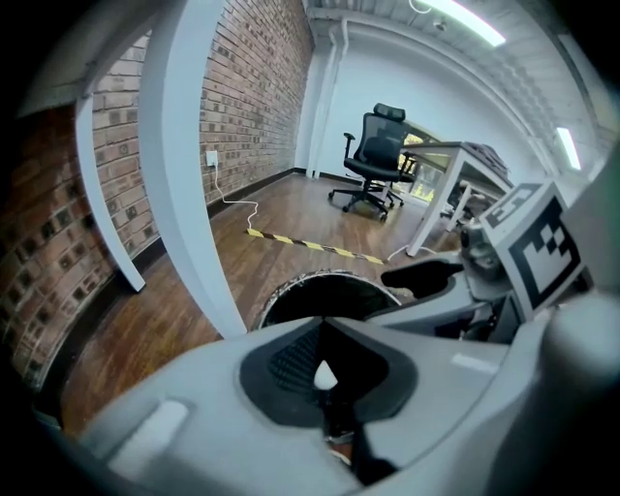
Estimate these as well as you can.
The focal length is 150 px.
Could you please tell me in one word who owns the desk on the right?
Unknown
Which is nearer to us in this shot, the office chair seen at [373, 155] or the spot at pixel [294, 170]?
The office chair seen at [373, 155]
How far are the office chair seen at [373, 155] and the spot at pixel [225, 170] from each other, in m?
1.38 m
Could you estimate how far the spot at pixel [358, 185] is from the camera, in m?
2.40 m
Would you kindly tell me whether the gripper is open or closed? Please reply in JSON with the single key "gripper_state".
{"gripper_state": "open"}
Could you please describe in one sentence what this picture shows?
A fisheye view from a gripper looks across a room with a wooden floor, a brick wall, a desk, a black wheeled seat and a strip of yellow and black tape on the floor.
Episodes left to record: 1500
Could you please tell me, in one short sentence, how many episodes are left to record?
There are 1500 episodes left to record.
